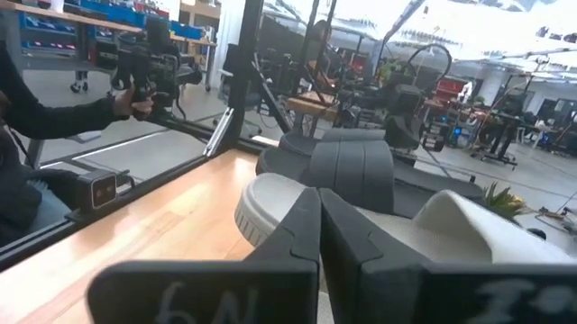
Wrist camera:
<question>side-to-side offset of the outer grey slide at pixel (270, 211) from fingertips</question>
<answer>0.021 meters left.</answer>
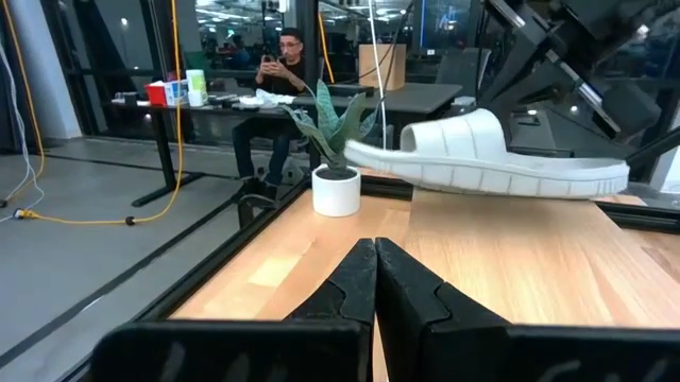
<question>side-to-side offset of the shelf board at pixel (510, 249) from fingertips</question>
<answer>0.131 meters right.</answer>
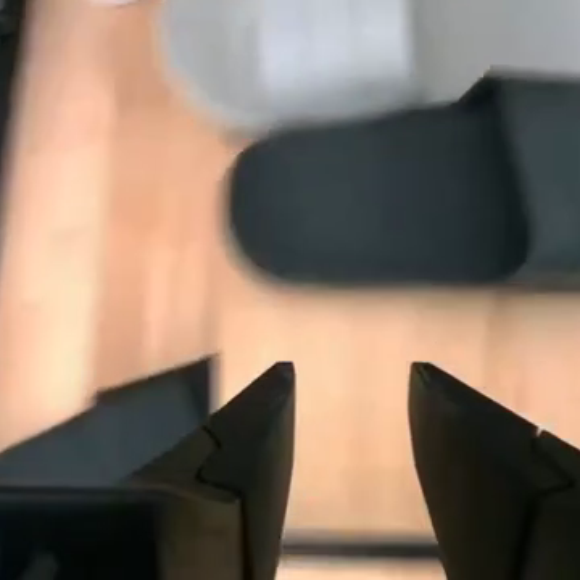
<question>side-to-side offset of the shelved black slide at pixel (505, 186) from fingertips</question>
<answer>0.077 meters right.</answer>
